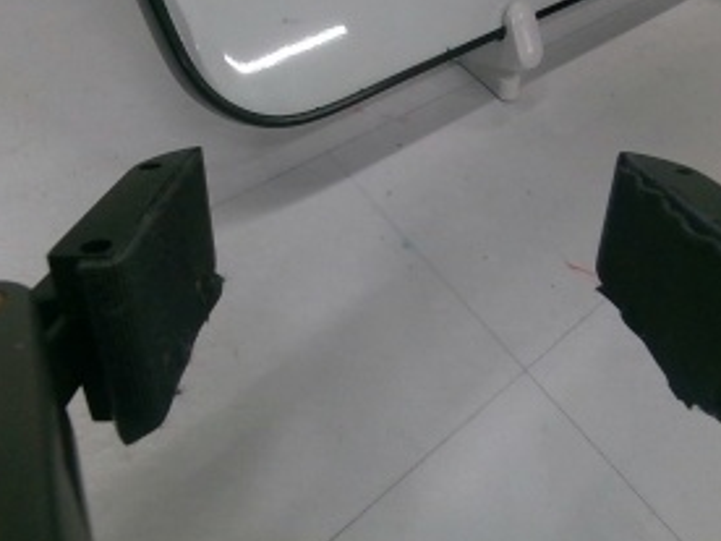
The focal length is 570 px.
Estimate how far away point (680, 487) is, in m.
0.146
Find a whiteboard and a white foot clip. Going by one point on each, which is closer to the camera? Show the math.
Whiteboard: pixel (309, 11), depth ≈ 15.3 cm
White foot clip: pixel (510, 56), depth ≈ 19.8 cm
Depths: 15.3 < 19.8
Closer: whiteboard
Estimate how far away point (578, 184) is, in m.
0.198
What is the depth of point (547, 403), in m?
0.152
